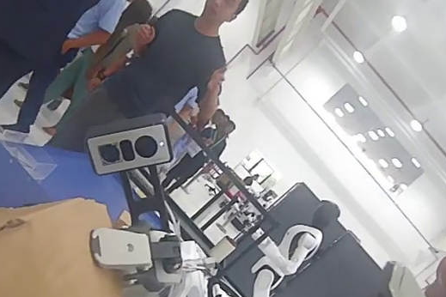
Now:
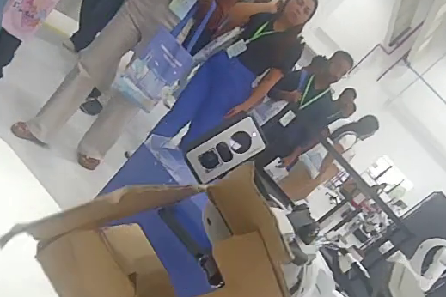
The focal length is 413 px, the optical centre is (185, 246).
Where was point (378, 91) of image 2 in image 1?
[248, 88]
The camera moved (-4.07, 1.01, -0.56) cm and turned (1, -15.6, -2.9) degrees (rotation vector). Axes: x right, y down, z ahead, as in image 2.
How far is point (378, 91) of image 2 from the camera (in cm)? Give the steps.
Match in image 1: (248, 88)
Lens distortion: small
Without the rotation = (248, 88) rotated by (-1, 15.6, 2.9) degrees = (379, 90)
Disparity in x = 379 - 378 = 1 px, too small to triangulate
Estimated depth ≈ 651.6 cm
